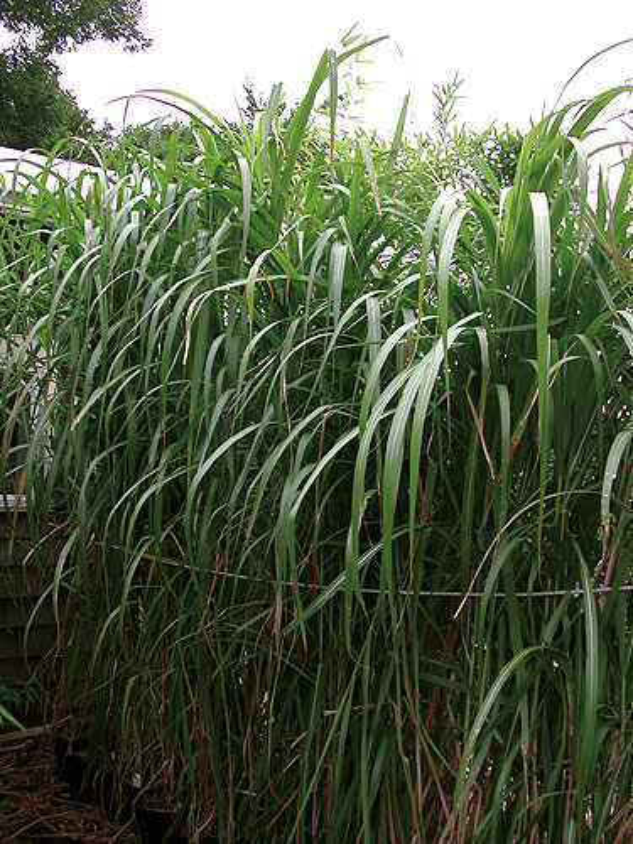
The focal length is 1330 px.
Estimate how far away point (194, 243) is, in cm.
405.9
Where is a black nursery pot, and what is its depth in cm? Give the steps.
Pixel: (75, 768)
Endpoints: (64, 738), (85, 802)
Size in the image = √((85 - 64)² + (802 - 738)²) = 67 px
Physical size ≈ 25.0 cm
Depth = focal length · physical size / size in the image = 1330 · 25.0 / 67 = 496.3 cm
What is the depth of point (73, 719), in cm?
505.4
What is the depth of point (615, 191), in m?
3.562
